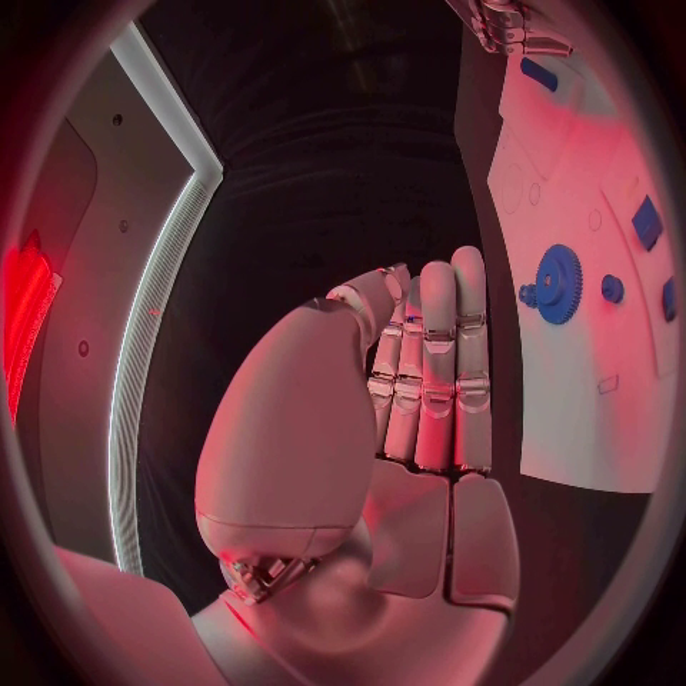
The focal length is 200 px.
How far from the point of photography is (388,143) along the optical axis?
0.717m

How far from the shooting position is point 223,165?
103.2 centimetres

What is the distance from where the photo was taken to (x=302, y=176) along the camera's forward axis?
82.9 cm

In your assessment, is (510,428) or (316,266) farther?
(316,266)

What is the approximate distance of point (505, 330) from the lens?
0.242 metres

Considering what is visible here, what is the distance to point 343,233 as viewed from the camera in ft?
2.350

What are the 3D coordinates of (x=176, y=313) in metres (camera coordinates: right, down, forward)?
(-0.982, -0.141, 0.874)

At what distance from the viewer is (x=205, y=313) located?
82.8 centimetres

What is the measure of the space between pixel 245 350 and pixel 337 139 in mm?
926

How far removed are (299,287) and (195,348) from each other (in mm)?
617

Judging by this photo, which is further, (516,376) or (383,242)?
(383,242)

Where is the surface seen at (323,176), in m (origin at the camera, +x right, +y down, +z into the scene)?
(-0.107, -0.632, 0.791)

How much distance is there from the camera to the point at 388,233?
26.47 inches

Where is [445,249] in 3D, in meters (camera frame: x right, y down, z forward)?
(0.348, -0.268, 0.609)

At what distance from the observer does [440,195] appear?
0.643m

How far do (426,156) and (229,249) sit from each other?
3.342 feet

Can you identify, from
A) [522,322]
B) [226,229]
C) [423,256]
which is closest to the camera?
[522,322]

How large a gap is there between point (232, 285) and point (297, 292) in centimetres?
37.1

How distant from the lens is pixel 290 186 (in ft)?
2.738

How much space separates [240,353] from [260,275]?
280 millimetres

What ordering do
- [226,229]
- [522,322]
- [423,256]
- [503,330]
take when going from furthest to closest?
[226,229], [423,256], [503,330], [522,322]

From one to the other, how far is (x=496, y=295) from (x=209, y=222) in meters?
1.447

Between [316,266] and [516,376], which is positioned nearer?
[516,376]
